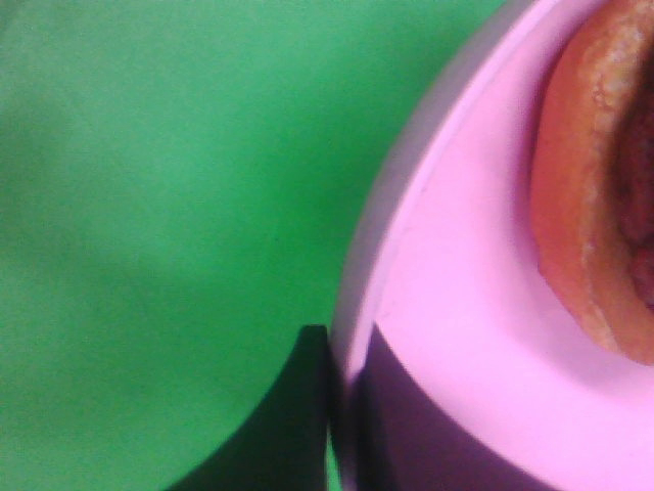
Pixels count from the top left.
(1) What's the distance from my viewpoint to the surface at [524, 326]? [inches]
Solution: 5.4 in
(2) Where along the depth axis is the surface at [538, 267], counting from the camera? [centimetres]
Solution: 13.6 cm
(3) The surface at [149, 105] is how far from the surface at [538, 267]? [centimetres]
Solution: 13.1 cm
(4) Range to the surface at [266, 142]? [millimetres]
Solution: 191 mm
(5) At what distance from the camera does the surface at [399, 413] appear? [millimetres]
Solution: 80 mm
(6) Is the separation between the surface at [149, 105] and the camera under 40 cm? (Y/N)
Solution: Y
